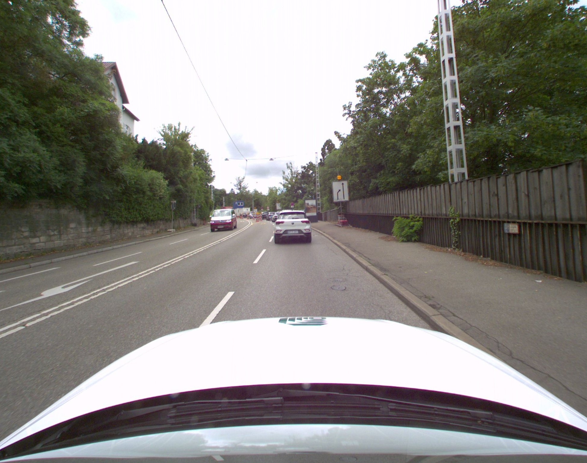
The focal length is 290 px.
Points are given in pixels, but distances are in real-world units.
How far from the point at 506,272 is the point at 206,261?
298 inches

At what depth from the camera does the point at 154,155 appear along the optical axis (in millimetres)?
26675

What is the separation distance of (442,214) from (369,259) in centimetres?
306

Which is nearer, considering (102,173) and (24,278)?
(24,278)

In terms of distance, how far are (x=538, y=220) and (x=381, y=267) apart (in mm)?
3073

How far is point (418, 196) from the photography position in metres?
10.4

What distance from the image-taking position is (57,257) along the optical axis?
1239 centimetres

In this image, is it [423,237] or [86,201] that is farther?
[86,201]

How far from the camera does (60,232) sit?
47.5ft

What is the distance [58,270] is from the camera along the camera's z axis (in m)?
9.30

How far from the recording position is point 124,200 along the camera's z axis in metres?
19.3

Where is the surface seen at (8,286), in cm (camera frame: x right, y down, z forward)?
(-683, 129, 724)

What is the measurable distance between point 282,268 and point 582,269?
19.3 ft

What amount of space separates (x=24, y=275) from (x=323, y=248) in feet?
31.1

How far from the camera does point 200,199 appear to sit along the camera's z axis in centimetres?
3993

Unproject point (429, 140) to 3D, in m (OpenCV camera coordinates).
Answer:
(6.00, -3.98, 12.36)

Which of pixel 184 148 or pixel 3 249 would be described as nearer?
pixel 3 249

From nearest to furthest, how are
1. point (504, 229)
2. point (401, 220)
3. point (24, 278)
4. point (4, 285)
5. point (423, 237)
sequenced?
point (504, 229), point (4, 285), point (24, 278), point (423, 237), point (401, 220)

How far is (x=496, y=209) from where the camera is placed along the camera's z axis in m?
6.44

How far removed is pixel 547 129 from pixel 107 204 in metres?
21.1

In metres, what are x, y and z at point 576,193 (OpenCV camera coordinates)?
(4.55, -0.61, 4.53)

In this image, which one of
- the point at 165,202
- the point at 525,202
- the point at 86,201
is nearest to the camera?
the point at 525,202

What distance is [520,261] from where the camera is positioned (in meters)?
5.83
